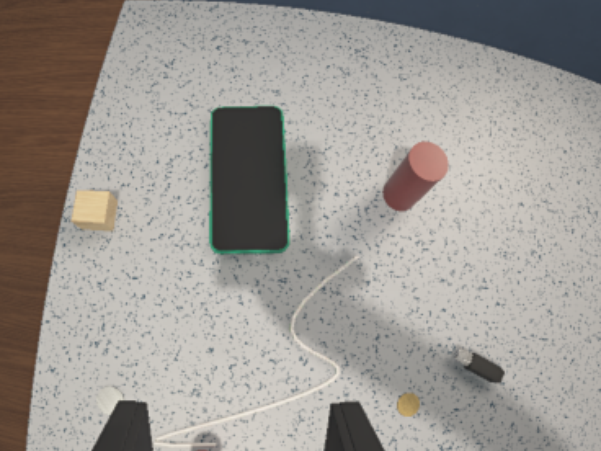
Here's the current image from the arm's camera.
depth reading for the coin at <108, 399>	34.2 centimetres.
distance the phone at <249, 182> to the surface at <335, 177>	8.1 centimetres.
farther of the surface at <273, 53> and the plug at <479, 365>	The surface at <273, 53>.
lens-to-phone at <249, 182> distance	40.2 centimetres.
viewer distance to the surface at <433, 360>	38.4 centimetres.
measured depth of the block at <95, 209>	35.9 centimetres.
the surface at <260, 15> camera depth	46.7 centimetres.
sensor-to-surface at <335, 177> distance	42.0 centimetres.
